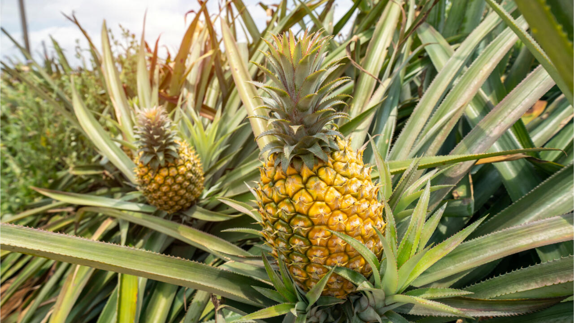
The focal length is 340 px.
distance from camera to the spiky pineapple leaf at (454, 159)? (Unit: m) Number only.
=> 0.415
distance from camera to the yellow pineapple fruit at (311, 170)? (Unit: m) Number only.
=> 0.356
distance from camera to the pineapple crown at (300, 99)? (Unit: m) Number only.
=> 0.346
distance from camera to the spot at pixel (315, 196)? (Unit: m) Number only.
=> 0.348
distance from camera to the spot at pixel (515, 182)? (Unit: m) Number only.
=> 0.510
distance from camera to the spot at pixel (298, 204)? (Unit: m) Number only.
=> 0.348
